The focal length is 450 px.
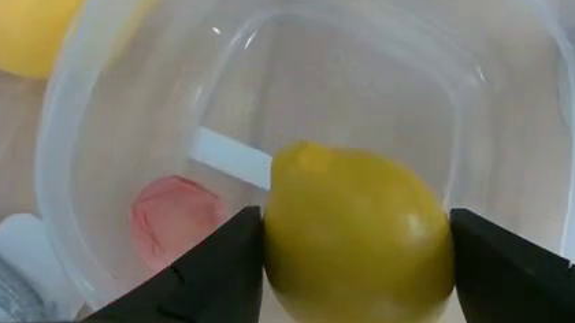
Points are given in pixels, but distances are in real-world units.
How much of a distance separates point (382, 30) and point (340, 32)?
0.76 inches

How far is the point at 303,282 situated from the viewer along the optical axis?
92 millimetres

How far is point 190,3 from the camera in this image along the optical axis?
0.554ft

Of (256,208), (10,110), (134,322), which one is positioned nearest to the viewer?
(134,322)

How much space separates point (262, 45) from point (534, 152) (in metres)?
0.120

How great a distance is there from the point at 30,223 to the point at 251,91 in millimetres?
85

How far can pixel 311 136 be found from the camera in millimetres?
173

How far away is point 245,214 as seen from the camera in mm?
99

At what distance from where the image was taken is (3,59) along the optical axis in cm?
13.3

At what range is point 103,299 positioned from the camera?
109mm

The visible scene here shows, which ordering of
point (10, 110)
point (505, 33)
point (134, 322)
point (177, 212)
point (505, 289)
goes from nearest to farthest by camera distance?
point (134, 322), point (505, 289), point (177, 212), point (10, 110), point (505, 33)

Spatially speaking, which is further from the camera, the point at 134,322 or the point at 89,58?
the point at 89,58

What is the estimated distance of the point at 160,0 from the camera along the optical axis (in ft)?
0.564

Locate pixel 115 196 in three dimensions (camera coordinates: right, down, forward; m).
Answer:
(-0.057, 0.012, 0.155)

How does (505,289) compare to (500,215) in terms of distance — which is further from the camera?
(500,215)

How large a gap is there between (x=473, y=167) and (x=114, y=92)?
14.4cm

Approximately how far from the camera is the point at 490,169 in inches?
7.27

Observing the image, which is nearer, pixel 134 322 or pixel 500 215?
pixel 134 322

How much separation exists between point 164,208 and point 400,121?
0.102 metres

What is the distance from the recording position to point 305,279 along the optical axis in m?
0.092

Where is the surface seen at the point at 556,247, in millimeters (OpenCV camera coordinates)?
(92, 29, 145)

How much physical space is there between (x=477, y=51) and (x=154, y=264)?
6.15 inches

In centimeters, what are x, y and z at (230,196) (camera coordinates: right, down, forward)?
(-2.0, 1.2, 15.9)
